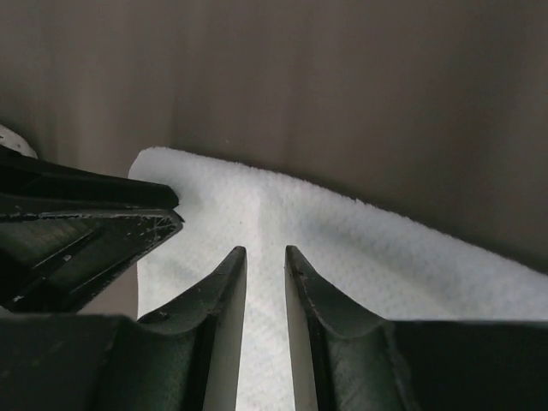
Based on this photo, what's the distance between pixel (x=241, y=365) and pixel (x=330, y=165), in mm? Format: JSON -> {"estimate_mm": 131}
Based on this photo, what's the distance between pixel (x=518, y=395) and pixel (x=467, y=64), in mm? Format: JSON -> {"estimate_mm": 123}
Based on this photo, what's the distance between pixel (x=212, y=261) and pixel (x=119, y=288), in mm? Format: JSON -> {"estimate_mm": 121}
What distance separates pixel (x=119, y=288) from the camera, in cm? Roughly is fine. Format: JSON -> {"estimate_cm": 28}
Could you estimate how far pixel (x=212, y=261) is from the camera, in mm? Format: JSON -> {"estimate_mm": 206}
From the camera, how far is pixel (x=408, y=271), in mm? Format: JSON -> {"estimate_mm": 141}
